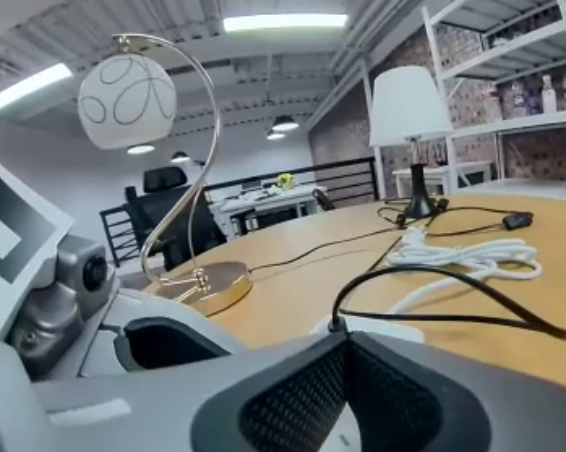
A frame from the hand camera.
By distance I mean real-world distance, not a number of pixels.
### How far apart, point to point, are the spot at pixel x=153, y=91 and the spot at pixel x=182, y=65? Round it.
339 cm

### Which is further off, the spot at pixel x=375, y=20 or the spot at pixel x=519, y=138?
the spot at pixel x=375, y=20

### What's the depth to the spot at pixel x=514, y=80? Round it.
101 cm

